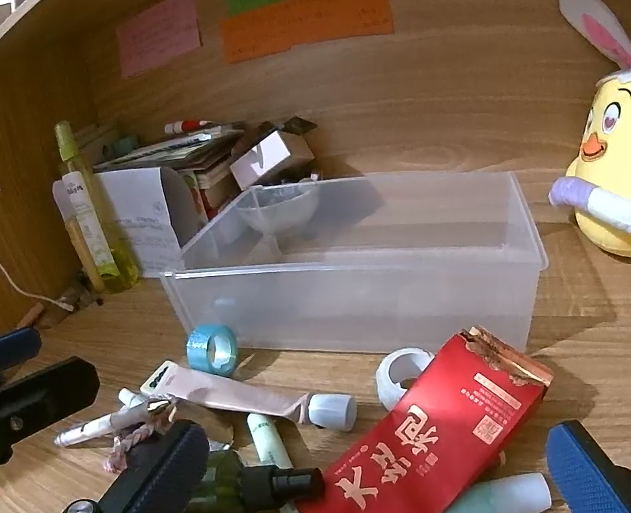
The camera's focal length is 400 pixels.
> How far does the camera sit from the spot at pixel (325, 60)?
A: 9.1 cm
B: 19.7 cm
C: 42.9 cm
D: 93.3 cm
C
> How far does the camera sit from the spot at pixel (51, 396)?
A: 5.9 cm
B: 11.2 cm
B
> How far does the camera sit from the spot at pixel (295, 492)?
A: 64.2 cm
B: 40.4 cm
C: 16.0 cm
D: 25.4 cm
C
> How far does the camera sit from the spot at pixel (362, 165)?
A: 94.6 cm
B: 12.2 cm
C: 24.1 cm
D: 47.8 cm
D
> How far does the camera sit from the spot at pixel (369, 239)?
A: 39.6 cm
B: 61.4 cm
A
